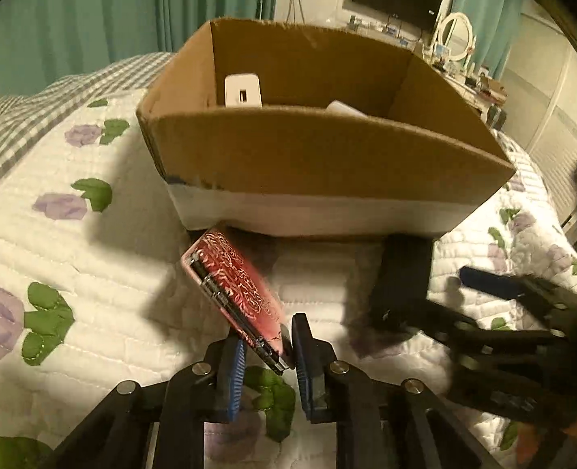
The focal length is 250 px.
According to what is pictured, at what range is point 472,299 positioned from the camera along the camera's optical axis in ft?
0.566

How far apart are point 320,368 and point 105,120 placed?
27.6 cm

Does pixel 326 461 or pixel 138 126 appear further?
pixel 138 126

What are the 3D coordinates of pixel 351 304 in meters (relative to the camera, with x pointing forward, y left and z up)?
(0.149, -0.040, -0.043)

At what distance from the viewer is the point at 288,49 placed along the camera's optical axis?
21.4 cm

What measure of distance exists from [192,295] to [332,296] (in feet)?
0.270

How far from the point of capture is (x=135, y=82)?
236 millimetres

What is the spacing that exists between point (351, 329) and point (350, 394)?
8.3 cm

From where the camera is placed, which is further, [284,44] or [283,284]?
[284,44]

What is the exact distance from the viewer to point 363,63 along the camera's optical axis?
233 mm

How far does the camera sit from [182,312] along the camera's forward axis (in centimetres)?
11.2

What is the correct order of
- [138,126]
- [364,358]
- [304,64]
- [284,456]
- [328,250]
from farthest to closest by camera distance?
[304,64], [138,126], [328,250], [364,358], [284,456]

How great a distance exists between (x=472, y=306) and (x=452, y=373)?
2.79 inches

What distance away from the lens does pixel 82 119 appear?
172 mm

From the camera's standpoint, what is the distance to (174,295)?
0.378 feet

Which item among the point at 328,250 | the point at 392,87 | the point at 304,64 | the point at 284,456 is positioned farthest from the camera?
the point at 392,87

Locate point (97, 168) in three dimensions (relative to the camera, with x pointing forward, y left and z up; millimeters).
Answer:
(147, 145, 56)

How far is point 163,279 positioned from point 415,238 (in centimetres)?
17.0

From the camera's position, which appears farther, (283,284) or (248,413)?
(283,284)

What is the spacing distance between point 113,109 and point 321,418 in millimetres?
308

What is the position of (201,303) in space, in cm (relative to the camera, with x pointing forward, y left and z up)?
(12.1, 4.5, -3.5)

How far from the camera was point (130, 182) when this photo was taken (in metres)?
0.151

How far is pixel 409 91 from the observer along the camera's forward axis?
0.806ft
